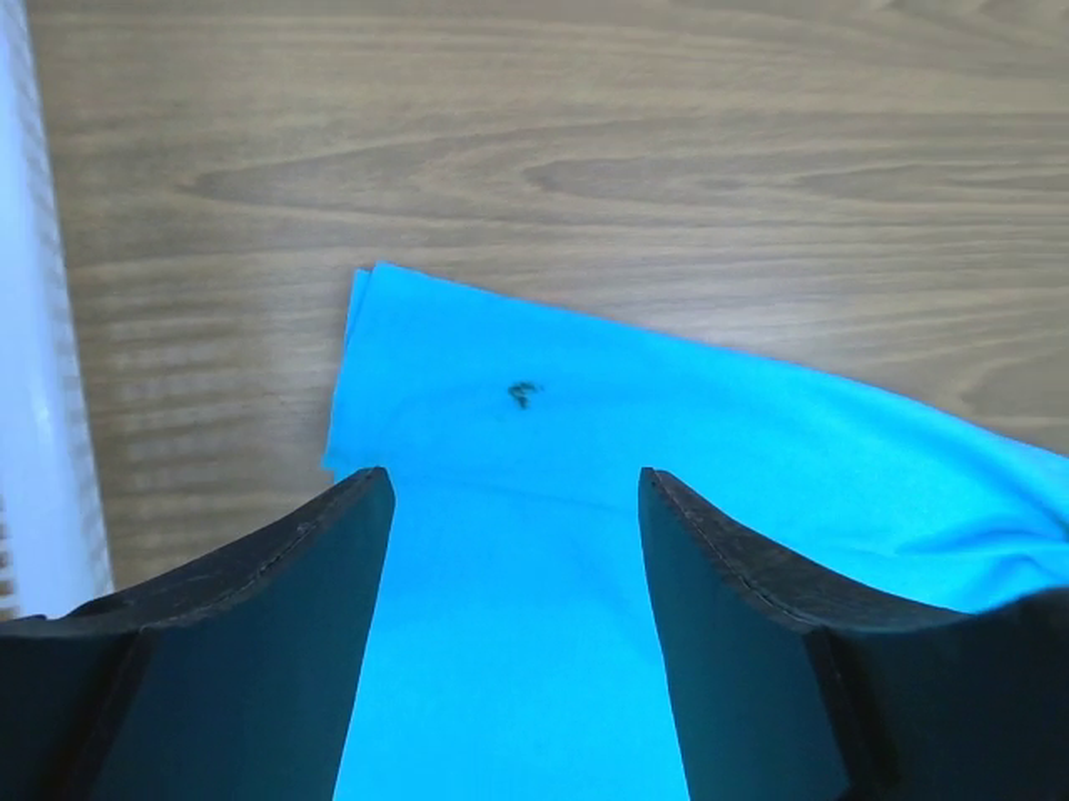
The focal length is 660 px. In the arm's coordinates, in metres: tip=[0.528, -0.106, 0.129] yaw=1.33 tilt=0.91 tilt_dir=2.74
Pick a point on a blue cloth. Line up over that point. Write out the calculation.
Blue cloth: at (513, 416)
Where the gripper would land: (468, 455)
Offset right in the image: about 0.017 m
Offset up in the image: about 0.014 m
Image right, in the arm's axes = (cos(yaw), sin(yaw)) = (cos(1.33), sin(1.33)) = (0.238, 0.971)
Image up, in the arm's axes = (-sin(yaw), cos(yaw)) = (-0.971, 0.238)
Move = offset right * image right + offset up * image up = 0.017 * (0.238, 0.971) + 0.014 * (-0.971, 0.238) = (-0.010, 0.020) m
Target = tip + move = (0.528, -0.106) + (-0.010, 0.020) = (0.518, -0.086) m
Distance to move = sqrt((-0.010)^2 + 0.020^2) = 0.022 m
Lined up before moving (within 0.02 m)? 0.022 >= 0.02, so no
